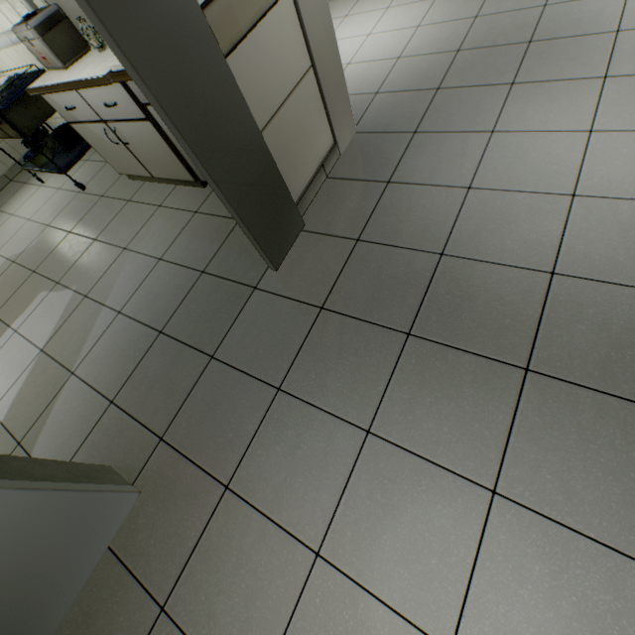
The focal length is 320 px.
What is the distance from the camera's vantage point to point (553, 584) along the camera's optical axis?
3.29 feet

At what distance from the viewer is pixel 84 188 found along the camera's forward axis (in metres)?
3.53

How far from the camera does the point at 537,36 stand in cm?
234

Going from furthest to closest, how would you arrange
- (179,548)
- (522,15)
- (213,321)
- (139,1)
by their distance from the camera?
(522,15), (213,321), (179,548), (139,1)

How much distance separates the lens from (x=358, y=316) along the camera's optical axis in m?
1.69

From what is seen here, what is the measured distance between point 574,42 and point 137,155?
340cm

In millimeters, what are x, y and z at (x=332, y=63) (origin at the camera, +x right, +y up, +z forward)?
(98, 1616, 2023)

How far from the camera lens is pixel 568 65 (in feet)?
6.85

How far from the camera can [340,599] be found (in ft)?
3.77

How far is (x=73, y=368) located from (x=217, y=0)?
2.28 meters

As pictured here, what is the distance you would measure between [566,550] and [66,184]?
17.4 ft

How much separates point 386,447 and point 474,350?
0.58m

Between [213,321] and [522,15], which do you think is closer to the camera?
[213,321]

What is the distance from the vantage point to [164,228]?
8.82 ft

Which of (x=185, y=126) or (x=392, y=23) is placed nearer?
(x=185, y=126)

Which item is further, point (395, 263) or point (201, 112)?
point (395, 263)

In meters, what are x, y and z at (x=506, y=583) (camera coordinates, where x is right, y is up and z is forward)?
(0.62, -0.87, 1.04)

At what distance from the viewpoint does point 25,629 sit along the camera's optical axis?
128 centimetres

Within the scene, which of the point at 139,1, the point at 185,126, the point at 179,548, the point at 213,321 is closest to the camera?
the point at 139,1

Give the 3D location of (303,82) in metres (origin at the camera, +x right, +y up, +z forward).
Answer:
(-0.09, 1.39, 1.88)

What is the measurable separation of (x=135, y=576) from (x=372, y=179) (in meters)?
2.52

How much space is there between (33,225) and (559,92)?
4.98 m

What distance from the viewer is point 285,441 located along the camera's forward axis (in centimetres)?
149
